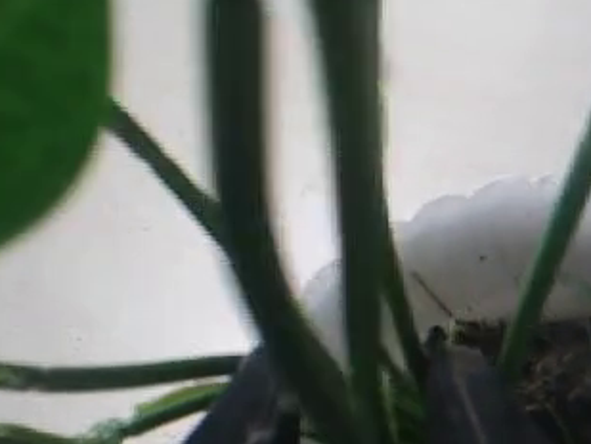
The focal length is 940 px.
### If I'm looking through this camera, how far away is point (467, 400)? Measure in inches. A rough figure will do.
The depth is 4 in.

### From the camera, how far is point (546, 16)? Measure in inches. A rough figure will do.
About 14 in.

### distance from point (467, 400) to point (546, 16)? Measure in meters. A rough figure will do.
0.29 m

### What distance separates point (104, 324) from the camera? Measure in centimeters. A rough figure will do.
38 cm.

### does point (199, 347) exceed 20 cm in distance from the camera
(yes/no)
Yes.

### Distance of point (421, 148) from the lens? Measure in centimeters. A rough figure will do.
35 cm from the camera.

